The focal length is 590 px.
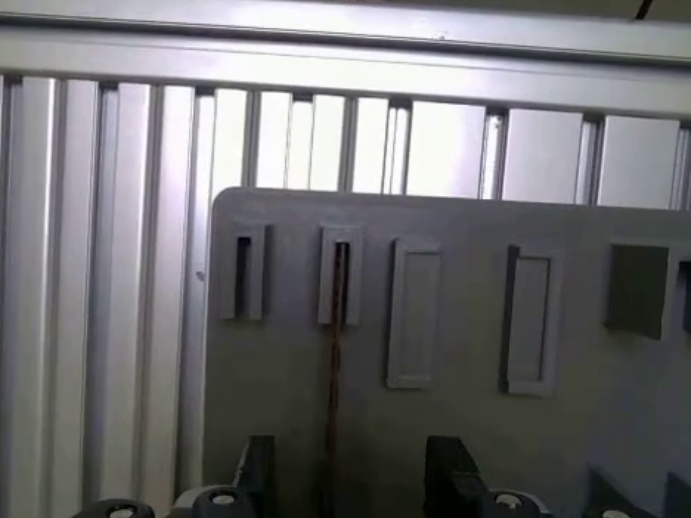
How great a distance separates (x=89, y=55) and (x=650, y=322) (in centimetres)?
23.6

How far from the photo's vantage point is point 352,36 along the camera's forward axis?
0.778 ft

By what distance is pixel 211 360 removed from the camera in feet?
0.762

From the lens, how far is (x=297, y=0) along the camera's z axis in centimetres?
23.6

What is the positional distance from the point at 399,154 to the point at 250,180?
6.2 centimetres

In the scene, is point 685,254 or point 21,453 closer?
point 685,254

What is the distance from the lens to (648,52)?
0.801 feet

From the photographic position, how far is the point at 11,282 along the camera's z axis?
0.767 feet

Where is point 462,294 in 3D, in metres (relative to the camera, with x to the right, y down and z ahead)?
(0.046, 0.014, 0.236)

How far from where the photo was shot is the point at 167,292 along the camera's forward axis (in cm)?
23.8

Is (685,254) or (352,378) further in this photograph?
(352,378)

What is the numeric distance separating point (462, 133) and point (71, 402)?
0.198 metres

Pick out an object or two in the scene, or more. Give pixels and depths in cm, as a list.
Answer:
- grey fixture plate [569,433]: 24.3 cm

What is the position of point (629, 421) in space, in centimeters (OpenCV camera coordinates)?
(11.6, 6.7, 24.5)

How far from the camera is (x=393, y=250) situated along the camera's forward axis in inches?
9.12

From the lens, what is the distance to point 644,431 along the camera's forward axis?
0.245m

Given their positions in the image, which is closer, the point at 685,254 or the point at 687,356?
the point at 685,254

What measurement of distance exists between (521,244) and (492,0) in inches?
37.26
